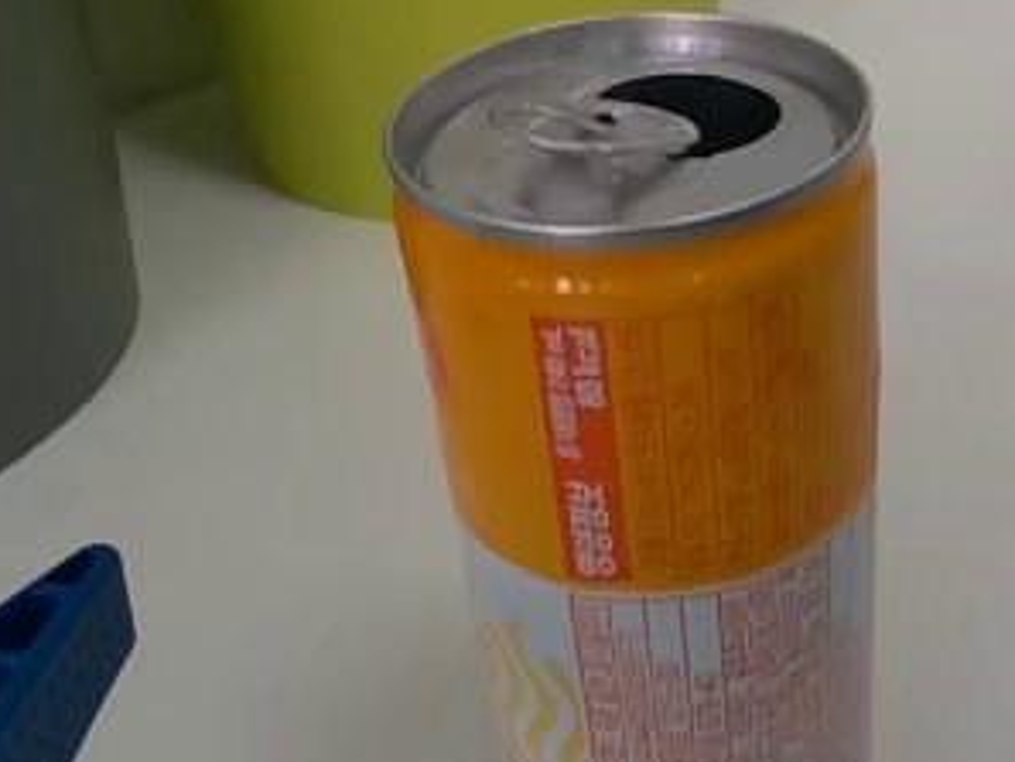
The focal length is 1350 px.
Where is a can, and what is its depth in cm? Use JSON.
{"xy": [654, 493], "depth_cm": 13.7}
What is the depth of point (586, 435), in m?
0.133
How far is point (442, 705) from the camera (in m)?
0.237
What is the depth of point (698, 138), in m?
0.142
